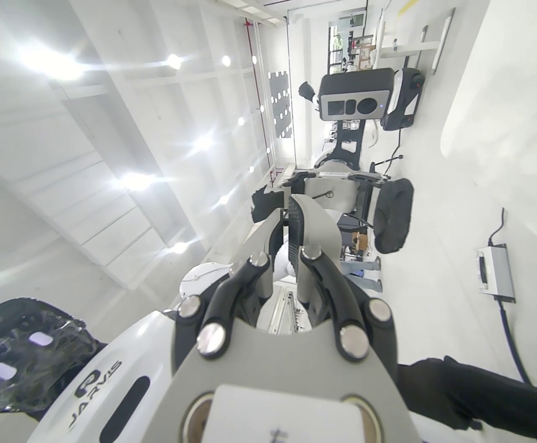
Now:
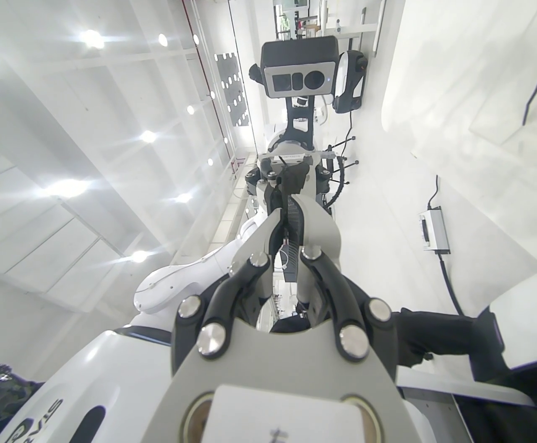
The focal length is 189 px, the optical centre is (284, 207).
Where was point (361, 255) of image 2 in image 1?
[397, 284]
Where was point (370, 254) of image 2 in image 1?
[408, 285]
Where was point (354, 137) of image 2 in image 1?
[401, 156]
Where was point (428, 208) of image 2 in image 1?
[489, 244]
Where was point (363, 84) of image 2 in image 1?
[417, 101]
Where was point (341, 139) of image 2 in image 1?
[386, 157]
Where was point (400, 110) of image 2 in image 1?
[465, 136]
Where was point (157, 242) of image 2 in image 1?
[195, 237]
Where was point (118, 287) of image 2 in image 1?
[160, 273]
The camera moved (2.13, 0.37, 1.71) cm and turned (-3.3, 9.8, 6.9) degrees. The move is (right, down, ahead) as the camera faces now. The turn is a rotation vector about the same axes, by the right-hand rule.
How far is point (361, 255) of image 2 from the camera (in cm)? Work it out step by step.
Match in image 1: (397, 284)
Lens distortion: small
Corrected for the turn = (397, 284) rotated by (3.3, -9.8, -6.9) degrees = (362, 255)
Parallax in x = 362 - 361 = 1 px, too small to triangulate
Estimated depth: about 257.6 cm
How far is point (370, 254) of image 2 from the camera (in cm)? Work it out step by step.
Match in image 1: (408, 285)
Lens distortion: small
Corrected for the turn = (408, 285) rotated by (3.3, -9.8, -6.9) degrees = (371, 254)
Parallax in x = 371 - 370 = 1 px, too small to triangulate
Estimated depth: about 223.7 cm
